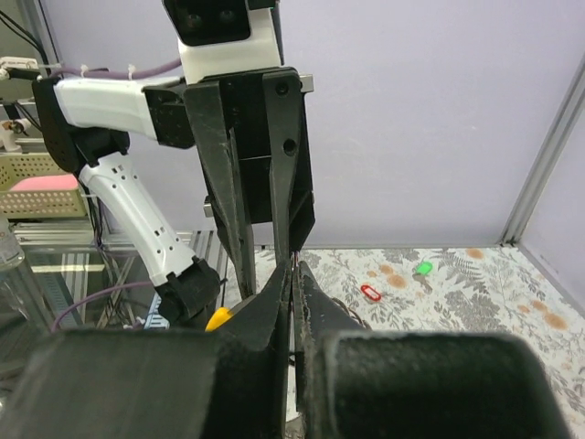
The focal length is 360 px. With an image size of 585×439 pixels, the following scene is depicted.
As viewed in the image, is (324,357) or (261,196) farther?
(261,196)

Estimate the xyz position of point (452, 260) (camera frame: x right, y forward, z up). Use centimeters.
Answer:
(36.3, 82.3, -8.4)

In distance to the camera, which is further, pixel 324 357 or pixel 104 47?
pixel 104 47

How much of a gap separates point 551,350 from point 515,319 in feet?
0.25

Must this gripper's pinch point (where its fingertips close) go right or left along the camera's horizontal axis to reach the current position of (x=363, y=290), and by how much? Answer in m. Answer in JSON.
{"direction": "right", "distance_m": 0.138}

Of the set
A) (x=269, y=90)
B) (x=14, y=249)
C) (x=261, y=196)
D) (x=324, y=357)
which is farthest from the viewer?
(x=14, y=249)

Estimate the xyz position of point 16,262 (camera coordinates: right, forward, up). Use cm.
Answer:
(-57.6, 73.0, -7.9)

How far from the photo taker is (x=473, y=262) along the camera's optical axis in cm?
82.0

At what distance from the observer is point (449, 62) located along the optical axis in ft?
2.26

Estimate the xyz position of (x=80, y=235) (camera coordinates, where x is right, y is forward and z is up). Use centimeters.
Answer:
(-50.4, 83.2, -2.8)

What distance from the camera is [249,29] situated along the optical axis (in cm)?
19.8

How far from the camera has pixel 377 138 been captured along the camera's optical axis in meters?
0.77

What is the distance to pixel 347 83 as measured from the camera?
2.296 ft

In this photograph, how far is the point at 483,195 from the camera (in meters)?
0.87

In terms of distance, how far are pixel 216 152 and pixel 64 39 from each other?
632 mm

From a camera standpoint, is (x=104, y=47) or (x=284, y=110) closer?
(x=284, y=110)

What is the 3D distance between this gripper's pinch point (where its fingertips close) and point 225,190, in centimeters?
7.3

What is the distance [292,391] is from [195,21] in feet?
0.61

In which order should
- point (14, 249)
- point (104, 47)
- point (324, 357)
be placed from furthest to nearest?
point (14, 249) → point (104, 47) → point (324, 357)

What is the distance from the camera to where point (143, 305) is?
669 millimetres

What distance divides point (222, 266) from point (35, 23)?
0.54m

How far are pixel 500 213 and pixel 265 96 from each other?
885 mm

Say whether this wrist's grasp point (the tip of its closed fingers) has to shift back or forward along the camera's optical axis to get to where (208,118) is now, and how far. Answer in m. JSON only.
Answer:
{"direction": "forward", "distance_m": 0.052}

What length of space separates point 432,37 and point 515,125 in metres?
0.28

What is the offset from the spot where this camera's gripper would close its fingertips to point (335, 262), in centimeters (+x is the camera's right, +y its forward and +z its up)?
(9.0, 64.6, -6.9)

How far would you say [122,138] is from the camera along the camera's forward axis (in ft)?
1.65

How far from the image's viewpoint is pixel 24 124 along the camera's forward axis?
3.725 feet
